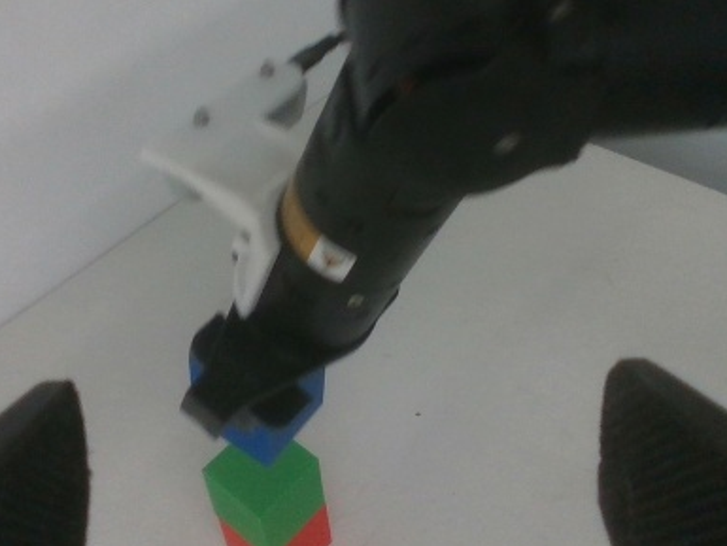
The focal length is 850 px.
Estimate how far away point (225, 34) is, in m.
0.833
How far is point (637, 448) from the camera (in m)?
0.105
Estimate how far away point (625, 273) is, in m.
0.734
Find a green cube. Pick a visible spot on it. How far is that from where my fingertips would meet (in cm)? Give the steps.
Where the fingertips would meet: at (357, 425), depth ~ 11.9 cm
Green cube: at (269, 497), depth ~ 49.0 cm
Ahead = object depth - fingertip depth = 49.0 - 11.9 = 37.1 cm
Right of the fingertips ~ -3.9 cm
Down from the fingertips ~ 13.1 cm
Straight-line distance = sqrt(ahead**2 + right**2 + down**2) = sqrt(37.1**2 + (-3.9)**2 + 13.1**2) = 39.5 cm
